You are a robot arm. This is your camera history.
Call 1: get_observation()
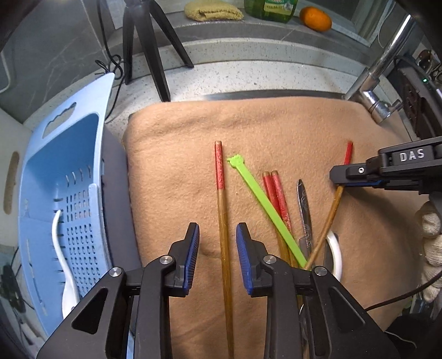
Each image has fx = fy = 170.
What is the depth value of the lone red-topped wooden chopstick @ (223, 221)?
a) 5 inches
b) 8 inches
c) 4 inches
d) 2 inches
a
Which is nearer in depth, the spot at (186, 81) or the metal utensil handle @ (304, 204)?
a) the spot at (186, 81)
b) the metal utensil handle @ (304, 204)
b
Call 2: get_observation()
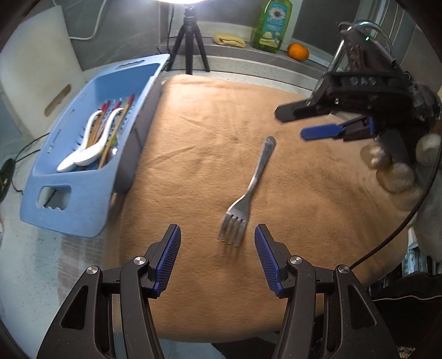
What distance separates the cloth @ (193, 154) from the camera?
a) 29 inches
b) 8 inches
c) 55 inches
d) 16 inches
b
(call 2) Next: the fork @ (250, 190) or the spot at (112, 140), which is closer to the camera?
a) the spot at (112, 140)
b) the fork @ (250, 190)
b
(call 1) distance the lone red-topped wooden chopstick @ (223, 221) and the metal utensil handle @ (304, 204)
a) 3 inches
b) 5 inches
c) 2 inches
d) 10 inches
a
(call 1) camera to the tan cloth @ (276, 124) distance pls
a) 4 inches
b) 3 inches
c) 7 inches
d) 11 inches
c
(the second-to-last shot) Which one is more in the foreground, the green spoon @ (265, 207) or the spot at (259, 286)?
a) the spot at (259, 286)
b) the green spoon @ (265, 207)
a
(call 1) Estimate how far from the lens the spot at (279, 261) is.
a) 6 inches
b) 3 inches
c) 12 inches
b
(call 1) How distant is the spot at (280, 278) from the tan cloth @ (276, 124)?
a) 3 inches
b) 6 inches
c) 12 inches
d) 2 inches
b
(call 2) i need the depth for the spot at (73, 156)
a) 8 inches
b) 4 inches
a
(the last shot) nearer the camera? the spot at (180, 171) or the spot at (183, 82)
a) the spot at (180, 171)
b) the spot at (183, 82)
a
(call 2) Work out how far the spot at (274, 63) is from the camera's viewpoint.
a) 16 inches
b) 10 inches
a
